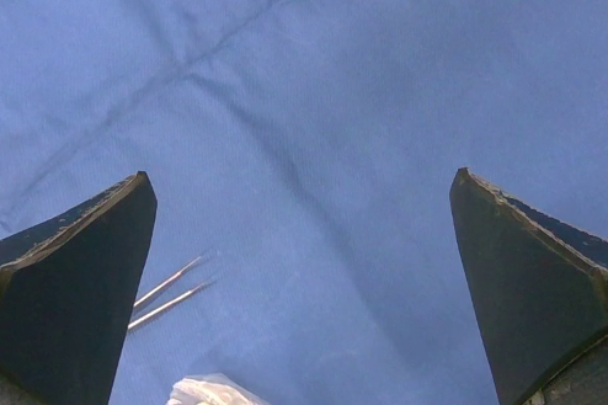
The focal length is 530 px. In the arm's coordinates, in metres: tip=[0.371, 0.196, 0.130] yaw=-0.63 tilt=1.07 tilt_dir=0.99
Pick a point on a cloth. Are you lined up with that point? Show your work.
Cloth: at (528, 10)
Where the gripper would land if it went straight down: (325, 201)
Gap right in the image: about 0.102 m
Gap up in the image: about 0.093 m
Image right, in the arm's axes = (cos(yaw), sin(yaw)) = (cos(-0.63), sin(-0.63)) = (0.808, -0.589)
Image up, in the arm's axes = (-sin(yaw), cos(yaw)) = (0.589, 0.808)
Move = gap right * image right + gap up * image up = 0.102 * (0.808, -0.589) + 0.093 * (0.589, 0.808) = (0.137, 0.015) m
Target = tip + move = (0.371, 0.196) + (0.137, 0.015) = (0.508, 0.211) m
Distance to move = sqrt(0.137^2 + 0.015^2) = 0.138 m
Lined up (within 0.02 m)? 0.138 >= 0.02, so no
